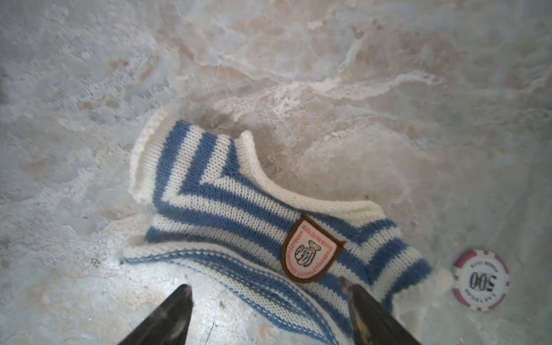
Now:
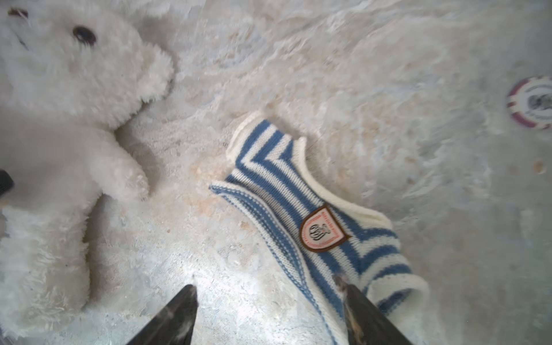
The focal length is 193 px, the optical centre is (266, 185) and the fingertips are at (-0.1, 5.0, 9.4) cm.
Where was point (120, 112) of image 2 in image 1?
out of view
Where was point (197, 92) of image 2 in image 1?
[43, 156]
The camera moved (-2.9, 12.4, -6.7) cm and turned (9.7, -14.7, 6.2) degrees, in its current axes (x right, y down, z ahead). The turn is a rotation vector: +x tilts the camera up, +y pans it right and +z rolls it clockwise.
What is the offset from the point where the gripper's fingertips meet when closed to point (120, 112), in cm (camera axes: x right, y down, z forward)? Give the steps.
Match in image 1: out of view, so can't triangulate
Estimated depth ≈ 22.6 cm
Right of the camera ≈ -17.1 cm
Down from the camera ≈ -8.0 cm
Offset = (right, down, depth) − fingertips = (-17.1, -8.0, 22.6) − (-0.1, 5.0, 9.4) = (-17.0, -13.0, 13.2) cm
Between the fingers? no
